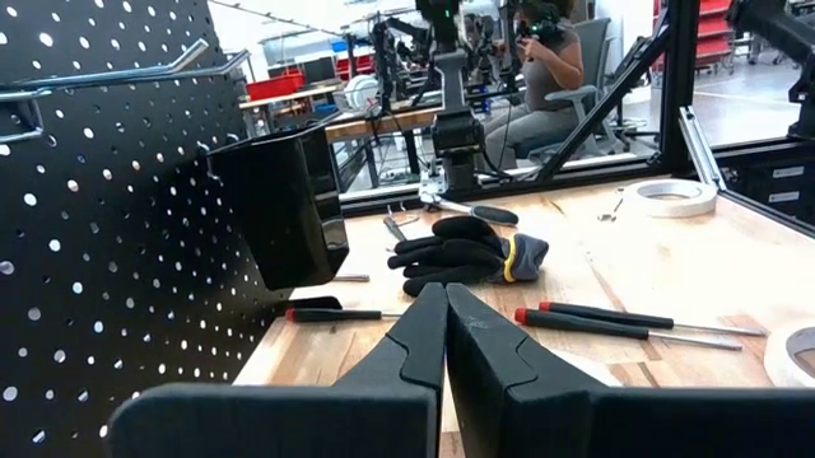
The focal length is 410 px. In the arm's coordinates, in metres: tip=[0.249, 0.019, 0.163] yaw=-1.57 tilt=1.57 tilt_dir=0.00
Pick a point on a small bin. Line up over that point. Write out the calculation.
Small bin: pixel (287, 202)
Where the gripper would land: below the picture
Error right in the picture ~ -0.119 m
Error up in the picture ~ 0.239 m
Picture right, in the arm's axes = (cos(yaw), sin(yaw)) = (cos(-1.57), sin(-1.57)) = (0.001, -1.000)
Picture up, in the arm's axes = (-sin(yaw), cos(yaw)) = (1.000, 0.001)
Move = error right * picture right + error up * picture up = -0.119 * (0.001, -1.000) + 0.239 * (1.000, 0.001) = (0.239, 0.119) m
Goal = tip + move = (0.249, 0.019) + (0.239, 0.119) = (0.488, 0.138) m
Length of the move = sqrt(0.239**2 + 0.119**2) = 0.267 m
Already lined up (within 0.02 m)? 0.267 >= 0.02, so no
